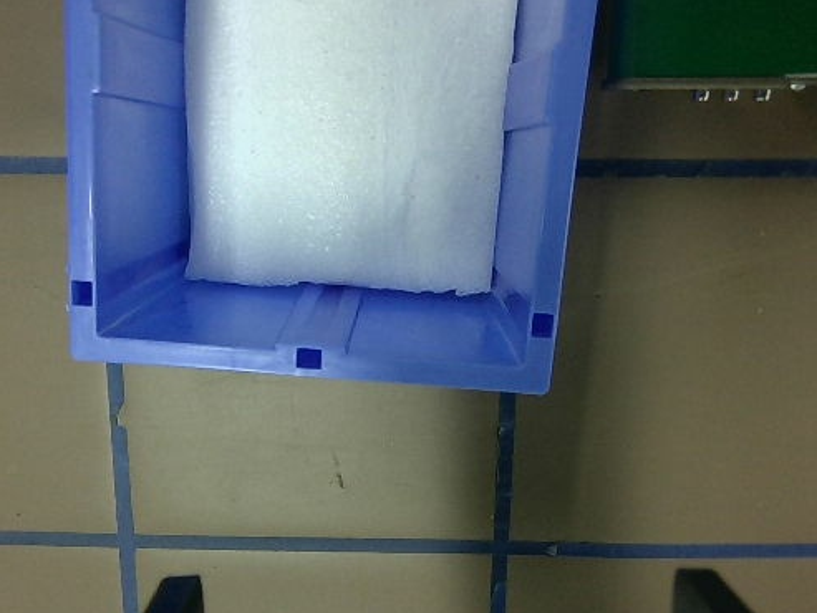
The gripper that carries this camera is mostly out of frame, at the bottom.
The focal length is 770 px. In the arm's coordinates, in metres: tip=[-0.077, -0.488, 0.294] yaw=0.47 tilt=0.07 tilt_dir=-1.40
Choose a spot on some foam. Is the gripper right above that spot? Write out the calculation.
Foam: pixel (352, 37)
Where the gripper would land: (413, 386)
Gap right in the picture ≈ -0.026 m
Gap up in the picture ≈ 0.154 m
Picture right, in the arm's axes = (cos(yaw), sin(yaw)) = (cos(0.47), sin(0.47)) = (0.892, 0.453)
Picture up, in the arm's axes = (-sin(yaw), cos(yaw)) = (-0.453, 0.892)
Move = gap right · picture right + gap up · picture up = -0.026 · (0.892, 0.453) + 0.154 · (-0.453, 0.892) = (-0.093, 0.126) m
New position = tip + move = (-0.077, -0.488) + (-0.093, 0.126) = (-0.170, -0.362) m
Length of the move = √((-0.093)² + 0.126²) = 0.157 m
Lined up (within 0.02 m)? 0.157 ≥ 0.02, so no
